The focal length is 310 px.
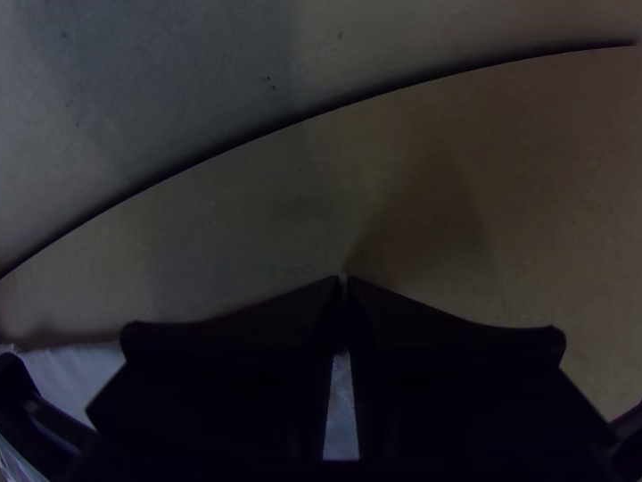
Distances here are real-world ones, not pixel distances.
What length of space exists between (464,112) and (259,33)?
0.094m

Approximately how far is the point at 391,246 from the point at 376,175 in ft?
0.098

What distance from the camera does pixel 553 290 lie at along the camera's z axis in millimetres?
99

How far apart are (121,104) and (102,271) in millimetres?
95

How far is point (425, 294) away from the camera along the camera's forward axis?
0.111 meters

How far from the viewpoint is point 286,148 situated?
13.1 cm

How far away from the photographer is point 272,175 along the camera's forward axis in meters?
0.131

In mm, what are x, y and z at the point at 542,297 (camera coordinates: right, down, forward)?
(89, 26, 100)

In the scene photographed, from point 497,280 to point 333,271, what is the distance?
0.066 meters

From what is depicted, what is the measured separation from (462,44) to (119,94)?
0.163 meters

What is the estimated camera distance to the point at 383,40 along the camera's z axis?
0.362 ft

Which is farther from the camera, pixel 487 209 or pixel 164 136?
pixel 164 136

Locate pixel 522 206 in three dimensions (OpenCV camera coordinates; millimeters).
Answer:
(83, -12, 107)

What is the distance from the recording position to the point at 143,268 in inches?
5.46

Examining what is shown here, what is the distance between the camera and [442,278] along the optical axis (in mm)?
111

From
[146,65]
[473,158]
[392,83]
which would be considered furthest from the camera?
[392,83]

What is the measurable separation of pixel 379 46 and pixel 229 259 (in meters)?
0.115

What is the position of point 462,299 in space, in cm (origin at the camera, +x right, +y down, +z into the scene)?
(5.4, 2.4, 10.8)

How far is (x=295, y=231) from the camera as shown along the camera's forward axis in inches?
4.92

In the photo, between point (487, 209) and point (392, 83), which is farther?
point (392, 83)

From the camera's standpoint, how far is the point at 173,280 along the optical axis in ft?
0.438

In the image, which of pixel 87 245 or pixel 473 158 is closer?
pixel 473 158

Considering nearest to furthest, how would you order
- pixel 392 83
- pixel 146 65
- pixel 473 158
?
pixel 146 65
pixel 473 158
pixel 392 83
